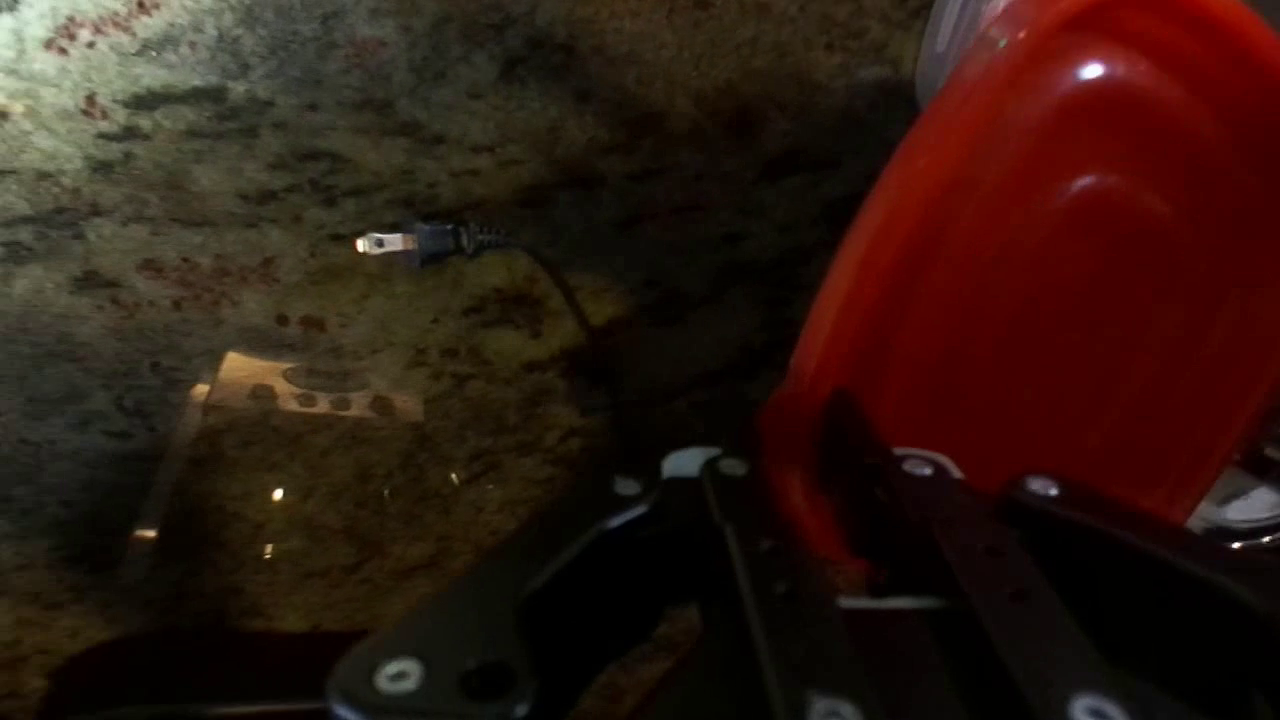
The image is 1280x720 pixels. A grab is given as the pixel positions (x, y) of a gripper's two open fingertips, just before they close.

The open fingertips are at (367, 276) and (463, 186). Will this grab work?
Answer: Yes

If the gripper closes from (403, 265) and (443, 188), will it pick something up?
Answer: Yes

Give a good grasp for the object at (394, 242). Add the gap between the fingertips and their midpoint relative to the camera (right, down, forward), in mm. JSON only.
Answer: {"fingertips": [[416, 193], [462, 273]], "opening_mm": 37, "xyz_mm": [-82, -51, 291]}

